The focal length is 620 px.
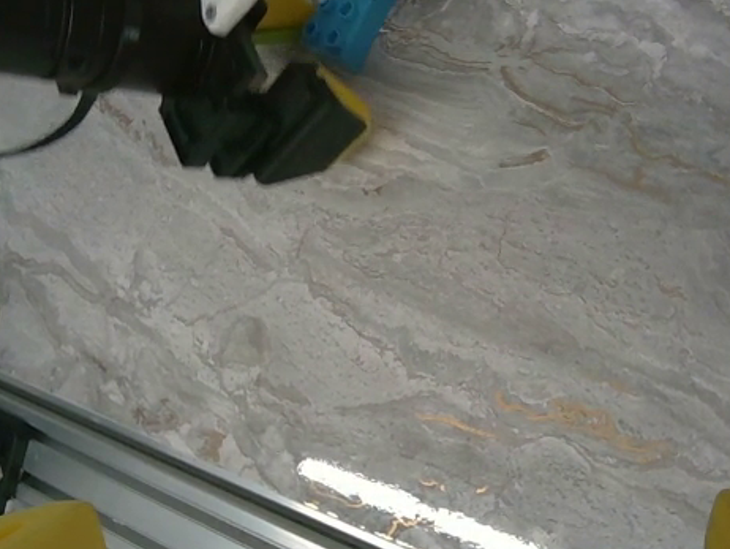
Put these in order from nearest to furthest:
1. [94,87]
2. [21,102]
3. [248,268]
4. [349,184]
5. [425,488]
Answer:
[94,87], [425,488], [349,184], [248,268], [21,102]

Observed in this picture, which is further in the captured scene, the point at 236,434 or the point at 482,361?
the point at 236,434

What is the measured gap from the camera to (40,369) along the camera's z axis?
1.406 ft

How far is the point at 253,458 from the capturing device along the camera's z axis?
0.340m

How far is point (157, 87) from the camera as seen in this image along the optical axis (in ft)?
0.839

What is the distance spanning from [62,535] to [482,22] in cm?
29.9

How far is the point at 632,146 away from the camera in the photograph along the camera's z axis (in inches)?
10.68

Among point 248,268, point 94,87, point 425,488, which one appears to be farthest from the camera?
point 248,268

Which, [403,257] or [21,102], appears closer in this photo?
[403,257]

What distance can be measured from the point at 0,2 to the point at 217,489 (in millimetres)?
258

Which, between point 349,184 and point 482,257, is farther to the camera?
point 349,184

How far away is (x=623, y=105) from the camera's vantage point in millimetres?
276

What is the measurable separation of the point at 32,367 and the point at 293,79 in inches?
11.74

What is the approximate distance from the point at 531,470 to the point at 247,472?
0.517 feet

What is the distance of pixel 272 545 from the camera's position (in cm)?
33.0

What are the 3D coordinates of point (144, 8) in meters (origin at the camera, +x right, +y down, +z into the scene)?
(-0.079, -0.096, 0.228)

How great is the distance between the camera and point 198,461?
0.358 metres

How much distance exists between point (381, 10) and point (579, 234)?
0.513 ft

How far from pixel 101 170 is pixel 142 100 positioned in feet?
0.180

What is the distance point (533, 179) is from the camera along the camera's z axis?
290 millimetres

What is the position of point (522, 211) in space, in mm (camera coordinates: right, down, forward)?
(75, -30, 291)

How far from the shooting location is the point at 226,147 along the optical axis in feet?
0.905

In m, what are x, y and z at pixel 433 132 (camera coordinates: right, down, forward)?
(0.036, -0.073, 0.317)
